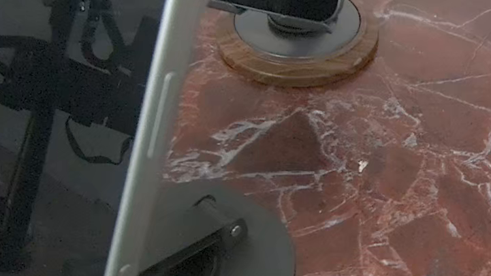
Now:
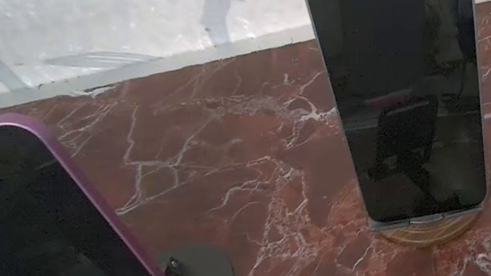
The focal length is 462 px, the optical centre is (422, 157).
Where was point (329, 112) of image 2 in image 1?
out of view
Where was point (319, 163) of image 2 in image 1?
out of view
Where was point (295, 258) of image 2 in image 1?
hidden
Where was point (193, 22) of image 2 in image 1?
out of view
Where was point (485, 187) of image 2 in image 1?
out of view
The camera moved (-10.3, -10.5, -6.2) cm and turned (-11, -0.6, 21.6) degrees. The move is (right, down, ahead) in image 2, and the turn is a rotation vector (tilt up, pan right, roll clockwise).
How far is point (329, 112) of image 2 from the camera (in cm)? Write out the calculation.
In image 1: out of view, so can't triangulate
Depth by eye ≈ 36.7 cm
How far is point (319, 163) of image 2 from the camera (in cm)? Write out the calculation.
In image 1: out of view, so can't triangulate
Depth by eye ≈ 34.5 cm
